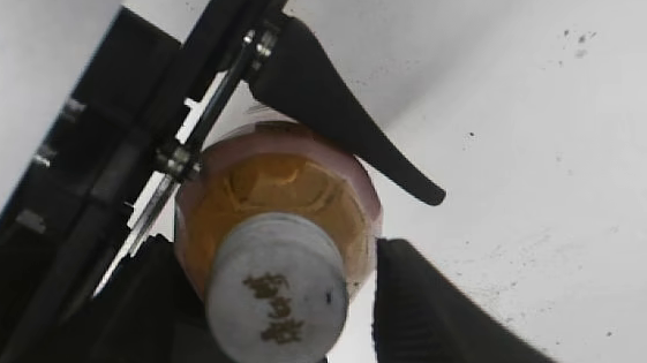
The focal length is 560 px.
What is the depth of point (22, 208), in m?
0.146
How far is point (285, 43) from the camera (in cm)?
14.9
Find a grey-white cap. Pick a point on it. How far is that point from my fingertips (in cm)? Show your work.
Where the fingertips would meet: pixel (276, 285), depth ~ 12.1 cm
Grey-white cap: pixel (276, 292), depth ~ 11.1 cm
Ahead = object depth - fingertip depth = 11.1 - 12.1 = -1.0 cm
Right of the fingertips ~ 0.0 cm
Down from the fingertips ~ -0.1 cm
Total distance = sqrt(ahead**2 + right**2 + down**2) = sqrt((-1.0)**2 + 0.0**2 + (-0.1)**2) = 1.0 cm
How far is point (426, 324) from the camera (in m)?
0.088
